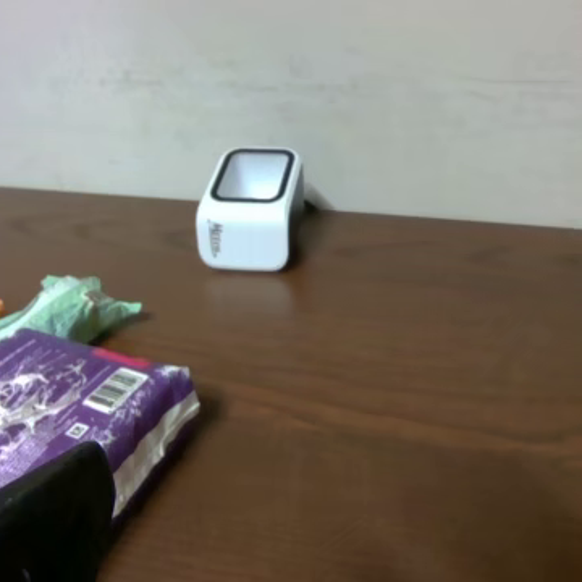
<question>is the barcode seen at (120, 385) on the right or left of the robot hand in this shot? Return JSON.</question>
<answer>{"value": "left"}</answer>
<question>Advancing 6.2 cm: do the gripper fingertips stop short of the purple packet? Return JSON.</question>
<answer>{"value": true}</answer>
<question>Which way — right or left — should the gripper move to line up with the purple packet? Return JSON.</question>
<answer>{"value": "left"}</answer>
